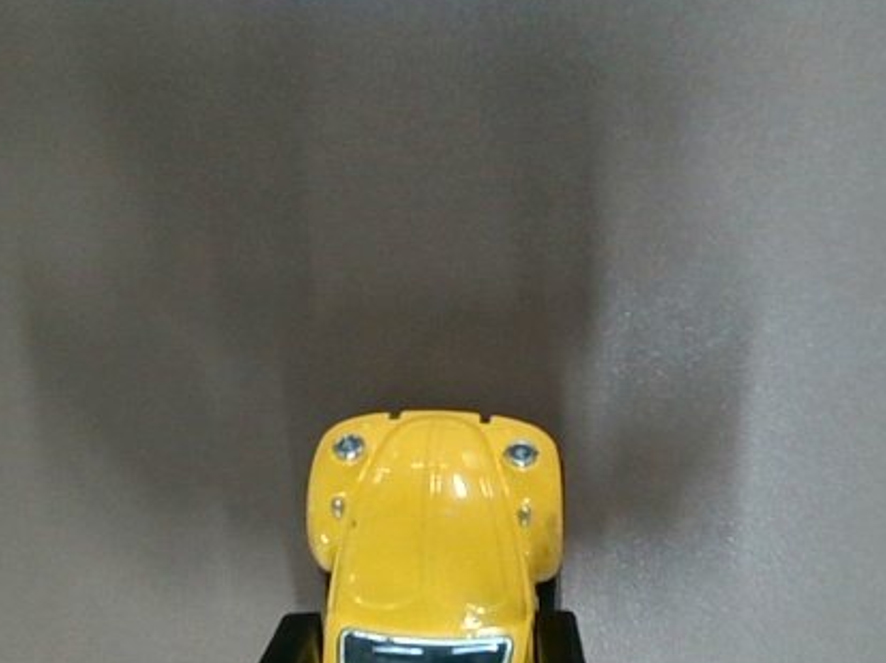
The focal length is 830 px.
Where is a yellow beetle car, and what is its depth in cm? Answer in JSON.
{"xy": [433, 505], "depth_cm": 13.4}
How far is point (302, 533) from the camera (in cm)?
16.6
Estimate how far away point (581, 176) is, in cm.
15.0
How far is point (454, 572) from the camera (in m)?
0.131
